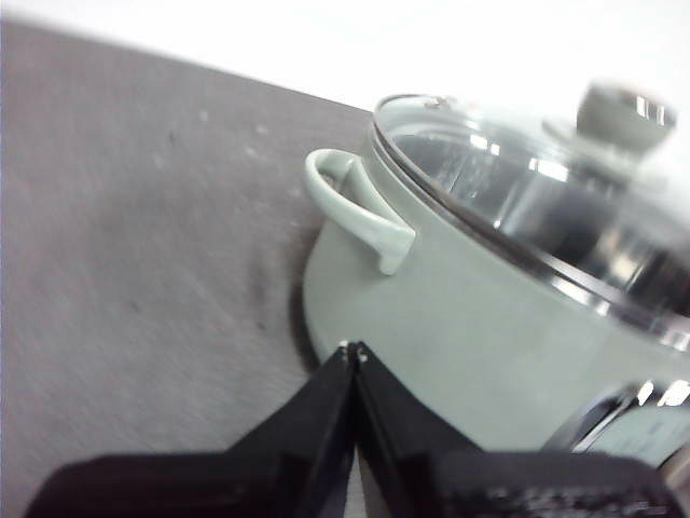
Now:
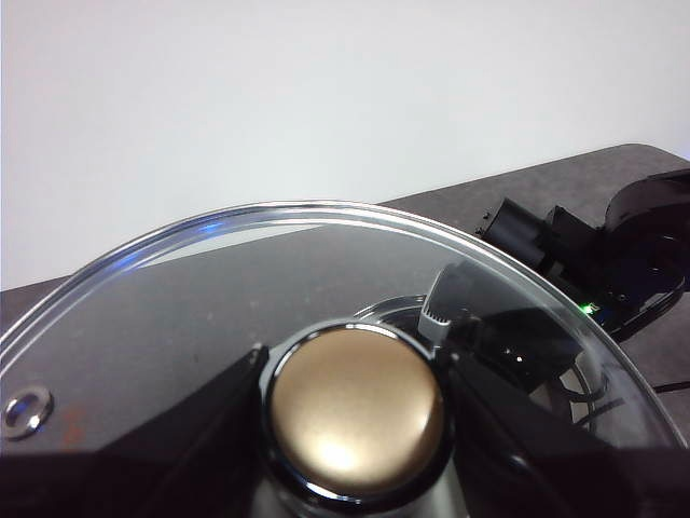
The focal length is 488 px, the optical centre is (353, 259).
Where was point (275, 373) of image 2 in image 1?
moved
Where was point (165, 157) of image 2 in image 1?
out of view
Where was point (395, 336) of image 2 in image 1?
moved
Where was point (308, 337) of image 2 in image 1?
moved
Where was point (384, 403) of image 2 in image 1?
out of view
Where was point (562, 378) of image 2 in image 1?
out of view
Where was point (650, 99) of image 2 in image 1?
out of view
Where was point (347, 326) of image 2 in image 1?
moved
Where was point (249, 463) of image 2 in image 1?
on the gripper
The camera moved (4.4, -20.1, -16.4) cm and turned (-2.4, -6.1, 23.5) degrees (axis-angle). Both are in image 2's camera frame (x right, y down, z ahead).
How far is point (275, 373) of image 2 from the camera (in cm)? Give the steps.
In image 1: it moved, so can't triangulate
Depth ≈ 10.8 cm
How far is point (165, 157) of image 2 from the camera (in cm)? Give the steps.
In image 1: out of view, so can't triangulate
Depth ≈ 76.1 cm
